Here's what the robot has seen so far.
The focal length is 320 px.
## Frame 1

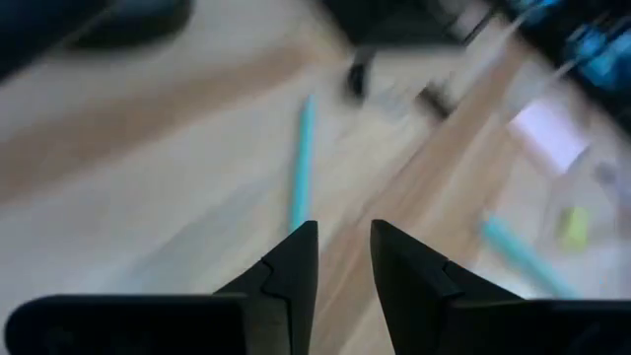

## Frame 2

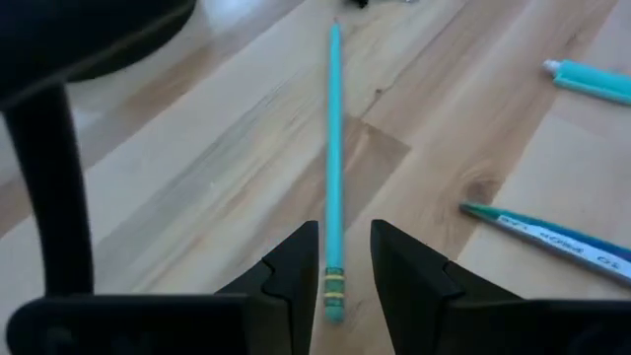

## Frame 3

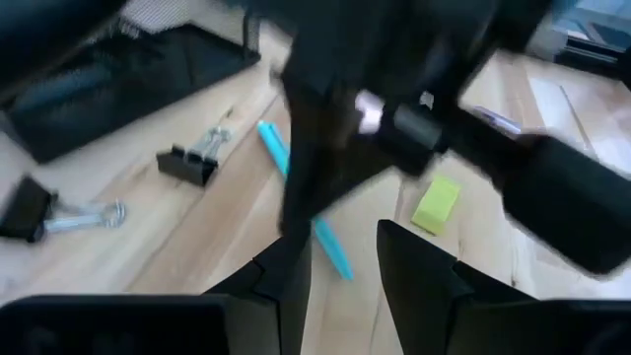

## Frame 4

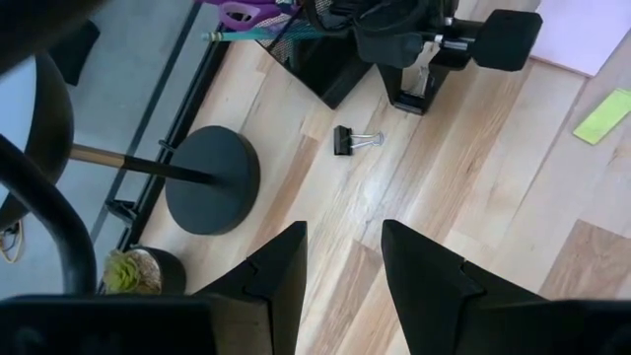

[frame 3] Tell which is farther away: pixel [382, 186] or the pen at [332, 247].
Between pixel [382, 186] and the pen at [332, 247], the object deeper in the scene is pixel [382, 186].
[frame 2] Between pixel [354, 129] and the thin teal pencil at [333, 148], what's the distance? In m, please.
The distance from pixel [354, 129] to the thin teal pencil at [333, 148] is 0.017m.
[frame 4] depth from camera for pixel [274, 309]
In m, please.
The distance from the camera to pixel [274, 309] comes out to 0.059m.
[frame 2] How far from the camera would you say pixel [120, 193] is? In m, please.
The distance from the camera to pixel [120, 193] comes out to 0.163m.
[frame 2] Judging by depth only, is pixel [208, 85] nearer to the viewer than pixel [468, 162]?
no
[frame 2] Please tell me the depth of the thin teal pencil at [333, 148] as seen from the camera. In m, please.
The estimated depth of the thin teal pencil at [333, 148] from the camera is 0.164m.
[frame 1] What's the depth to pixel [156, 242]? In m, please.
In camera coordinates, pixel [156, 242] has a depth of 0.130m.
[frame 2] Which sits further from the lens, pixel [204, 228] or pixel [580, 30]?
Ranking pixel [580, 30] and pixel [204, 228] by depth, the farther comes out as pixel [580, 30].
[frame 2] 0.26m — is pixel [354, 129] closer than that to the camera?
yes
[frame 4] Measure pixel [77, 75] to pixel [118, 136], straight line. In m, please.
Going straight from pixel [77, 75] to pixel [118, 136] covers 0.767m.
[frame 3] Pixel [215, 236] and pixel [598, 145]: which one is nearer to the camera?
Measured from the camera, the closer of pixel [215, 236] and pixel [598, 145] is pixel [215, 236].
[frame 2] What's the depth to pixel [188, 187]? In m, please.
From the lens, pixel [188, 187] is about 0.161m away.
